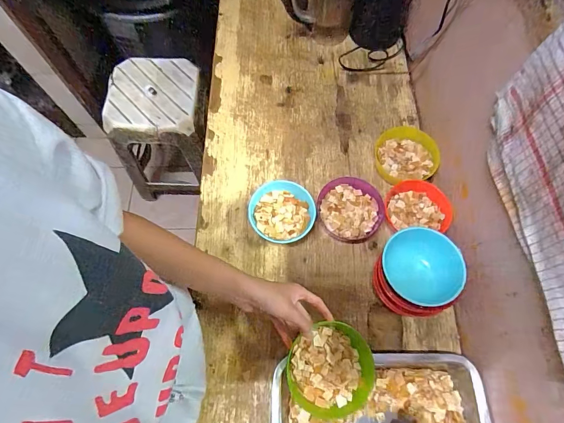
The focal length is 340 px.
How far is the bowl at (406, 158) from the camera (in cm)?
65.4
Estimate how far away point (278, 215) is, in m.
0.573
